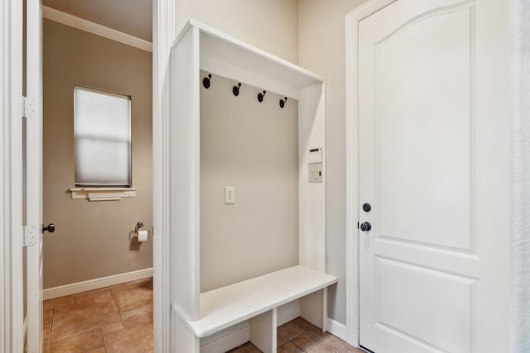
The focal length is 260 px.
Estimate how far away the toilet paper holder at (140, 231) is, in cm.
314.8
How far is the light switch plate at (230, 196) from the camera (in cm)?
183.8
